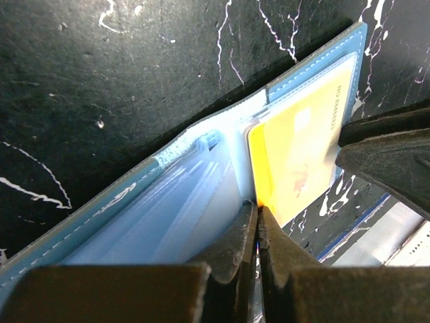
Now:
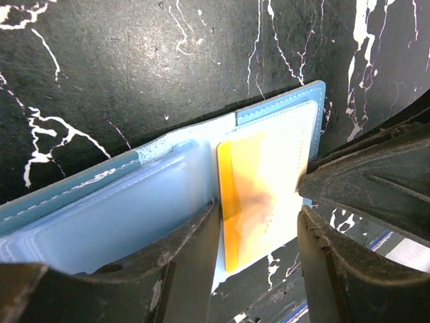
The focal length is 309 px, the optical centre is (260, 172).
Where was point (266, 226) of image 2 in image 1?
hidden
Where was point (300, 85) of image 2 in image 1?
[291, 59]
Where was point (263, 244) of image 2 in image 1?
hidden
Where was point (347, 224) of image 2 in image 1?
[341, 202]
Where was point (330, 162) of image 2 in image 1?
moved
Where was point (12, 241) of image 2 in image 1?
out of view
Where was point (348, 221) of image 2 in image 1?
[342, 199]
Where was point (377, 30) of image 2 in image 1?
out of view
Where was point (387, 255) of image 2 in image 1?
[379, 221]
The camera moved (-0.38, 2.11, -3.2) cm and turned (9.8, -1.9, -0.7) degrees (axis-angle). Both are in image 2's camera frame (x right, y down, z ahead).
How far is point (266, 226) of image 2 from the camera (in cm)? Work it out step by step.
Same point in image 1: hidden, so can't triangulate
Estimated depth ≈ 17.4 cm
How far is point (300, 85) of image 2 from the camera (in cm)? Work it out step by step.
Same point in image 1: (291, 59)
Lens distortion: small
With the camera's turn undone = (291, 59) rotated by (-9.8, 1.9, 0.7) degrees = (301, 116)
Shift in y = 116 − 85 = 31 px
Pixels from centre = 116 − 172 = -56 px
Depth = (focal length × move down − pixels from centre × move ahead) ÷ shift = (309 × 2.11 − (-56) × (-3.2)) ÷ 31 = (651.99 − 179.2) ÷ 31 = 472.79 ÷ 31 = 15.3 cm
